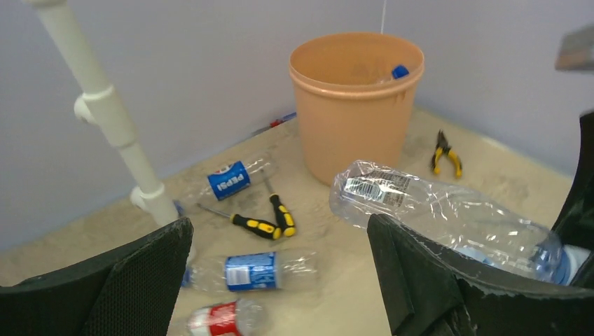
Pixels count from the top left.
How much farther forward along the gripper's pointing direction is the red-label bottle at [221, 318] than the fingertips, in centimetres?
3.7 centimetres
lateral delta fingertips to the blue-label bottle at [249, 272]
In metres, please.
left 0.070 metres
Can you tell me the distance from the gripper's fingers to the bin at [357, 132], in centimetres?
39.0 centimetres
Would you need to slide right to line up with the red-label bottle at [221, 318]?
nope
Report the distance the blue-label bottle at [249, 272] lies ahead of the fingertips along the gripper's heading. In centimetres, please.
10.7 centimetres
